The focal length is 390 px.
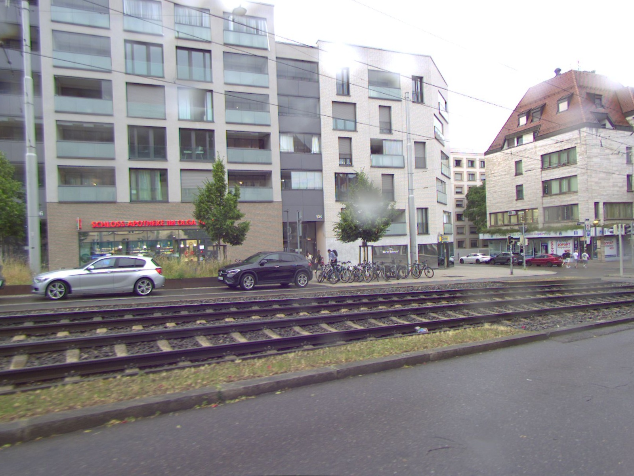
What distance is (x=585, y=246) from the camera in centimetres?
4323

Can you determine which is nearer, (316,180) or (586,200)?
(316,180)

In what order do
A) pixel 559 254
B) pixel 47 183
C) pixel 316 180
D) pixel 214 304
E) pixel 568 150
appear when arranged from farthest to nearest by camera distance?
pixel 568 150 → pixel 559 254 → pixel 316 180 → pixel 47 183 → pixel 214 304

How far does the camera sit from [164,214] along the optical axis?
27.3m

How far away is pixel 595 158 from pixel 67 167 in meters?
53.0

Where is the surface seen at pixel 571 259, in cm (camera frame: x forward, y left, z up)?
(4071, -2561, -211)

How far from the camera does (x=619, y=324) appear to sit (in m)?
7.80

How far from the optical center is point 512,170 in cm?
5383

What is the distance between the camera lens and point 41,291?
1222 centimetres

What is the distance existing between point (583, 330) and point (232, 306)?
781 cm

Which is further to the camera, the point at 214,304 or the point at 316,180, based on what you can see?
the point at 316,180

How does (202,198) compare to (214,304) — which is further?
(202,198)

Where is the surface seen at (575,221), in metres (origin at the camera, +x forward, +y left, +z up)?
(43.67, -27.81, 1.69)

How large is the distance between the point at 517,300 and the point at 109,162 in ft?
83.3

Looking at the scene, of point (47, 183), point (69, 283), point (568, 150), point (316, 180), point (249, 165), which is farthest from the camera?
point (568, 150)

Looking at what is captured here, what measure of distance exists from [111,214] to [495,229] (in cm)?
4911

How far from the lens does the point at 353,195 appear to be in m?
25.0

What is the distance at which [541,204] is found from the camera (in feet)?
165

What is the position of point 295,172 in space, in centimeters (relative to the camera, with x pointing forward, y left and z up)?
(3141, 178, 504)

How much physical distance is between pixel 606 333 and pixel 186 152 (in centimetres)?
2696

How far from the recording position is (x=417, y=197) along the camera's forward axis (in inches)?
1403

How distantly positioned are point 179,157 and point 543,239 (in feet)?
147

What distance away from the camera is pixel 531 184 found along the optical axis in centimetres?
5132
